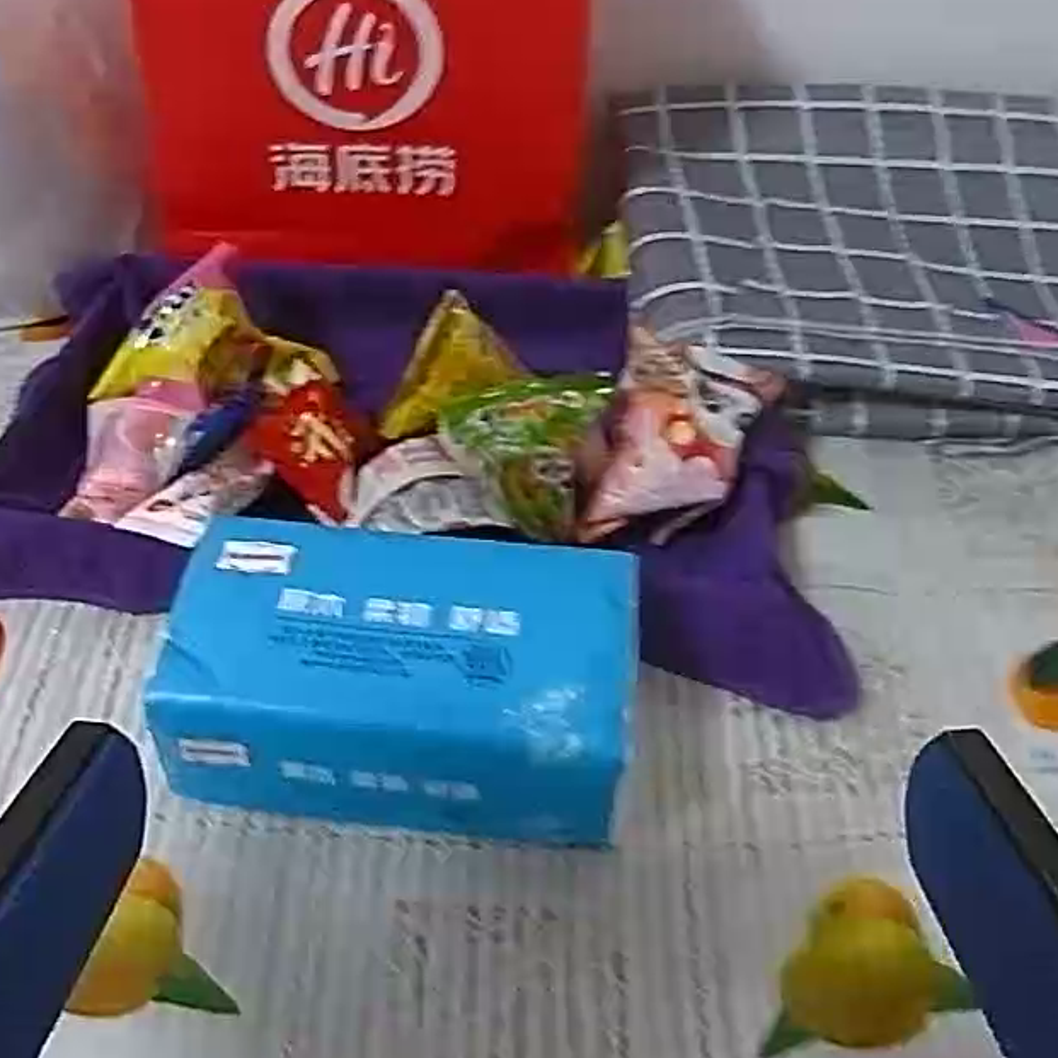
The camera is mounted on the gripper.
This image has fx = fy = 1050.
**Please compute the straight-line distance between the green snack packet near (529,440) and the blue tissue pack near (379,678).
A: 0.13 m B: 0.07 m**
A

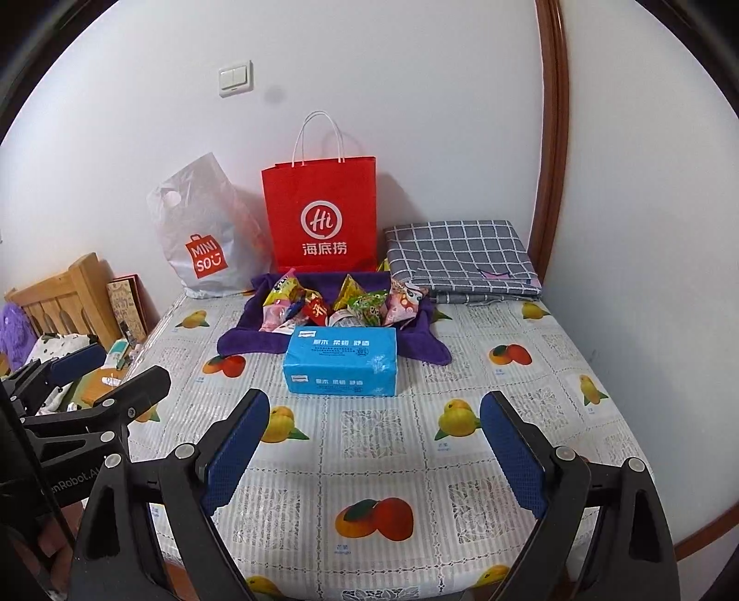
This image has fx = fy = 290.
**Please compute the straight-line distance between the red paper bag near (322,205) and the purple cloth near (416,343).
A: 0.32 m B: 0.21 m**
A

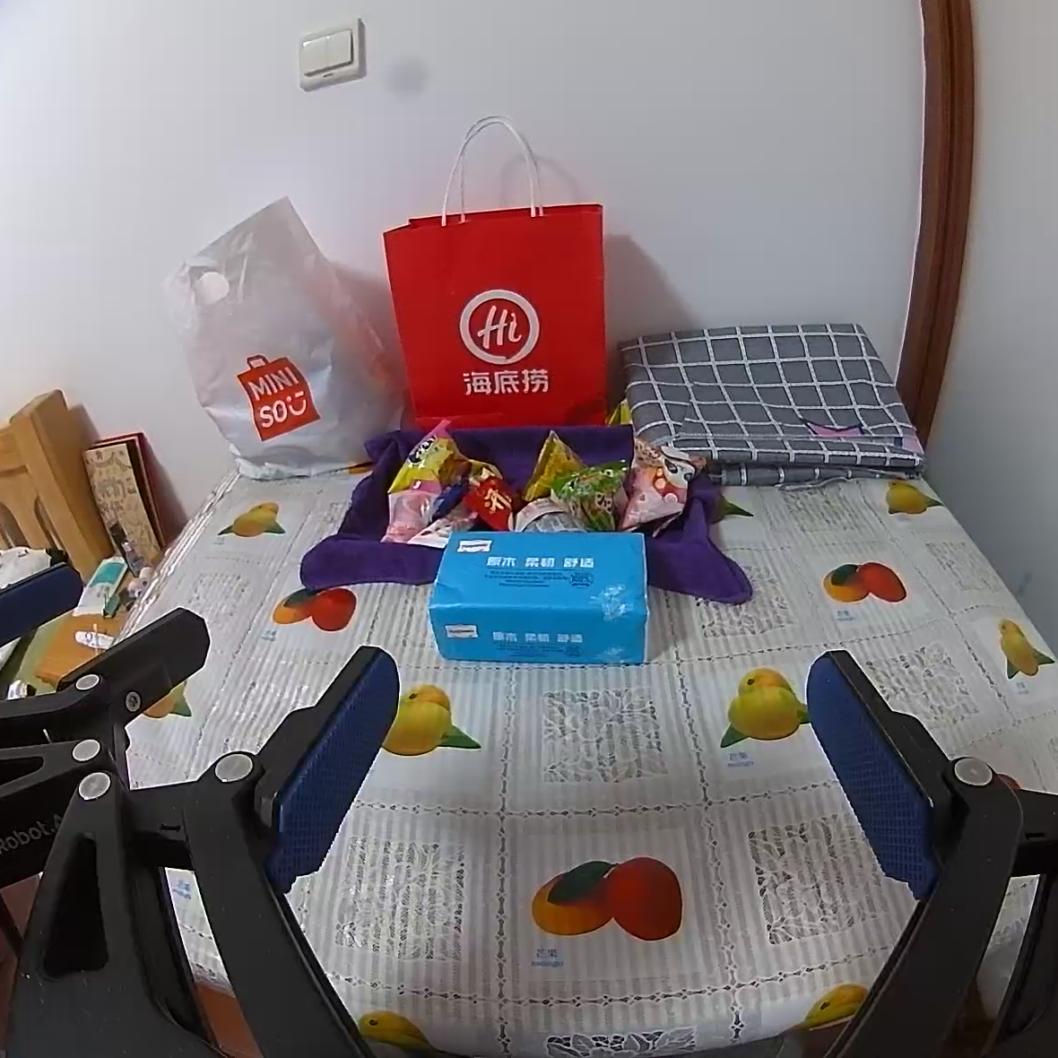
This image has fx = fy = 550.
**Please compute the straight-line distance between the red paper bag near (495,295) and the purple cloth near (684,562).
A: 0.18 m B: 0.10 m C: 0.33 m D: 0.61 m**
C

